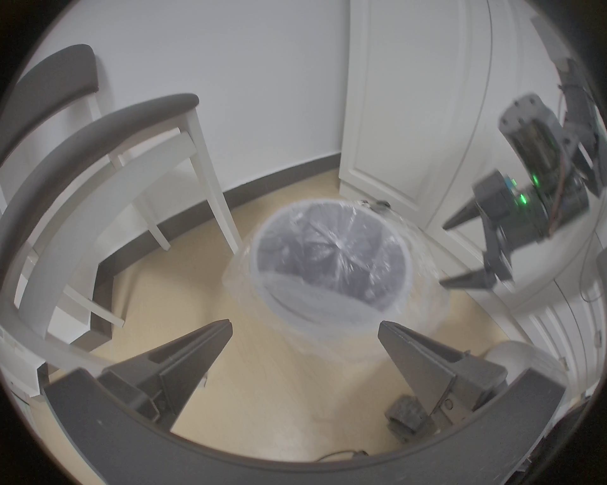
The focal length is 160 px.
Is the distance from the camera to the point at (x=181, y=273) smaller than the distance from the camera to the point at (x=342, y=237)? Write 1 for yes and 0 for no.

0

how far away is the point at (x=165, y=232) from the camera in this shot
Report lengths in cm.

52

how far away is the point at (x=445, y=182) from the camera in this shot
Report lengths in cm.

33

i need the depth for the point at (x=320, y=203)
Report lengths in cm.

29

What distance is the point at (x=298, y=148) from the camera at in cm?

69

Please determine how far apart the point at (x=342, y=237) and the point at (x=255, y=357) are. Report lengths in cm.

33

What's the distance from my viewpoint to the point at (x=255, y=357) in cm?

32

